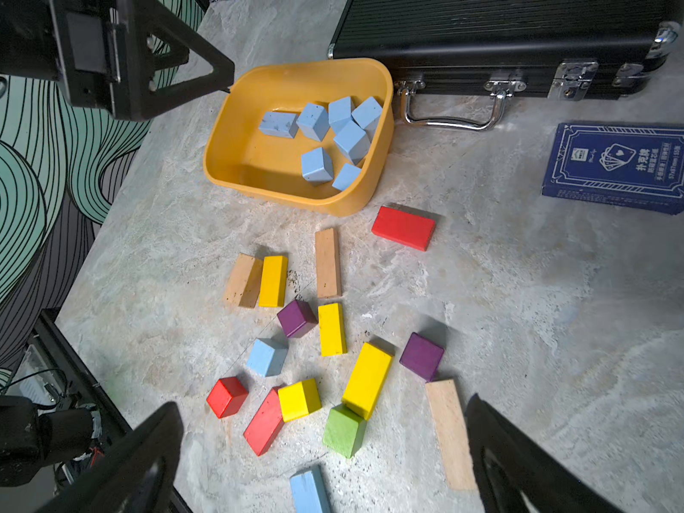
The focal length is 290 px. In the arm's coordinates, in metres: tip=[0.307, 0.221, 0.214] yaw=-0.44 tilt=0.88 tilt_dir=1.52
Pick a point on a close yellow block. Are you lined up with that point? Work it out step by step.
Close yellow block: at (368, 376)
Where the gripper would land if it went straight down: (407, 380)
Error right in the image ~ -0.036 m
Error up in the image ~ 0.003 m
Image right, in the arm's axes = (cos(yaw), sin(yaw)) = (cos(-0.44), sin(-0.44)) = (0.905, -0.426)
Image up, in the arm's axes = (-sin(yaw), cos(yaw)) = (0.426, 0.905)
Move = error right * image right + error up * image up = -0.036 * (0.905, -0.426) + 0.003 * (0.426, 0.905) = (-0.031, 0.018) m
Goal = tip + move = (0.307, 0.221) + (-0.031, 0.018) = (0.276, 0.239) m
Distance to move = sqrt((-0.031)**2 + 0.018**2) = 0.036 m
Lined up (within 0.02 m)? 0.036 >= 0.02, so no
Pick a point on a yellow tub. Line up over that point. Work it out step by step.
Yellow tub: at (251, 161)
Where the gripper would land if it went straight down: (407, 380)
Error right in the image ~ -0.201 m
Error up in the image ~ 0.279 m
Image right, in the arm's axes = (cos(yaw), sin(yaw)) = (cos(-0.44), sin(-0.44)) = (0.905, -0.426)
Image up, in the arm's axes = (-sin(yaw), cos(yaw)) = (0.426, 0.905)
Move = error right * image right + error up * image up = -0.201 * (0.905, -0.426) + 0.279 * (0.426, 0.905) = (-0.063, 0.338) m
Goal = tip + move = (0.307, 0.221) + (-0.063, 0.338) = (0.244, 0.559) m
Distance to move = sqrt((-0.063)**2 + 0.338**2) = 0.344 m
Lined up before moving (within 0.02 m)? 0.344 >= 0.02, so no
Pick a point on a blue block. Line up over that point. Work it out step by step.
Blue block: at (268, 353)
Where the gripper would land if it went straight down: (407, 380)
Error right in the image ~ -0.143 m
Error up in the image ~ 0.021 m
Image right, in the arm's axes = (cos(yaw), sin(yaw)) = (cos(-0.44), sin(-0.44)) = (0.905, -0.426)
Image up, in the arm's axes = (-sin(yaw), cos(yaw)) = (0.426, 0.905)
Move = error right * image right + error up * image up = -0.143 * (0.905, -0.426) + 0.021 * (0.426, 0.905) = (-0.120, 0.080) m
Goal = tip + move = (0.307, 0.221) + (-0.120, 0.080) = (0.187, 0.301) m
Distance to move = sqrt((-0.120)**2 + 0.080**2) = 0.144 m
Lined up before moving (within 0.02 m)? 0.144 >= 0.02, so no
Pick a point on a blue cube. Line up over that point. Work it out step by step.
Blue cube: at (316, 163)
Where the gripper would land if it went straight down: (407, 380)
Error right in the image ~ -0.081 m
Error up in the image ~ 0.227 m
Image right, in the arm's axes = (cos(yaw), sin(yaw)) = (cos(-0.44), sin(-0.44)) = (0.905, -0.426)
Image up, in the arm's axes = (-sin(yaw), cos(yaw)) = (0.426, 0.905)
Move = error right * image right + error up * image up = -0.081 * (0.905, -0.426) + 0.227 * (0.426, 0.905) = (0.023, 0.240) m
Goal = tip + move = (0.307, 0.221) + (0.023, 0.240) = (0.330, 0.461) m
Distance to move = sqrt(0.023**2 + 0.240**2) = 0.241 m
Lined up before moving (within 0.02 m)? 0.241 >= 0.02, so no
